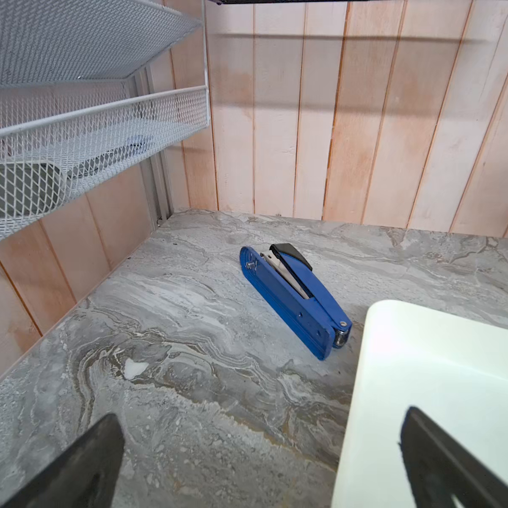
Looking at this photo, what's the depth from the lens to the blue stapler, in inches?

Maybe 12.0 inches.

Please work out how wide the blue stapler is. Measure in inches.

That'd be about 2.0 inches.

